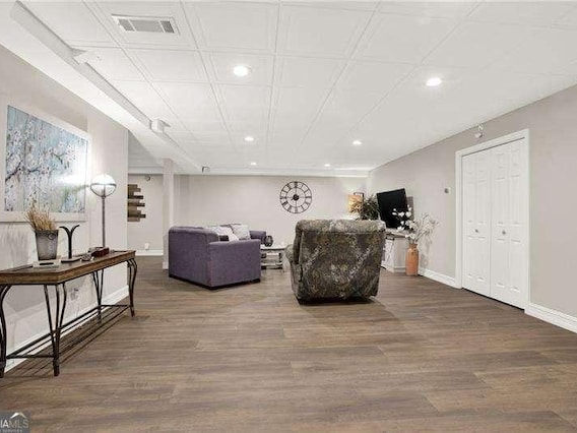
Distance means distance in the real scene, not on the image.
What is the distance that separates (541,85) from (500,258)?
213 centimetres

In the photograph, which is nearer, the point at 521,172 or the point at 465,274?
the point at 521,172

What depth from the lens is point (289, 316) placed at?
3.42 metres

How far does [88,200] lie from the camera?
3.35m

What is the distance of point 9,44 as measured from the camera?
215cm

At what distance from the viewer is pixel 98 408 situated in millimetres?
1789

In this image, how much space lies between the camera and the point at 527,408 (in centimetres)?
178

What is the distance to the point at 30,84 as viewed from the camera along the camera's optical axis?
2.48 meters

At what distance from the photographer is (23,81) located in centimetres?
240

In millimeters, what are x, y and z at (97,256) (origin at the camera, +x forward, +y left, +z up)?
(2858, 1810, -379)

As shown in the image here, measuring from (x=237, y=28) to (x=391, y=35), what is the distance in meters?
1.13

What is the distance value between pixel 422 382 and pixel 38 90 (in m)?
3.79

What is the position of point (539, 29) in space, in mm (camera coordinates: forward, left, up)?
(2144, -1809, 1341)

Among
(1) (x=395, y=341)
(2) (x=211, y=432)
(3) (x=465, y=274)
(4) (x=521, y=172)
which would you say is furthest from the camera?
(3) (x=465, y=274)

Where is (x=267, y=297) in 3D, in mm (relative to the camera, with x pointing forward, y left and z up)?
(4222, 292, -1134)

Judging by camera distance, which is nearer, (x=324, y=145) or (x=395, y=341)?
(x=395, y=341)

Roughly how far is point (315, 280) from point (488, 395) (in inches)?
83.7

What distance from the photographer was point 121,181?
4.09m

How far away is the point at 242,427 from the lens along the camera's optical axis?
64.0 inches

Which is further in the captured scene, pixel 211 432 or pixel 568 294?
pixel 568 294

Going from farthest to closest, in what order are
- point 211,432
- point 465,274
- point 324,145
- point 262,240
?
1. point 262,240
2. point 324,145
3. point 465,274
4. point 211,432

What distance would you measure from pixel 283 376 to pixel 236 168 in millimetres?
6948

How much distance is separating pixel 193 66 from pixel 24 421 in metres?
2.72
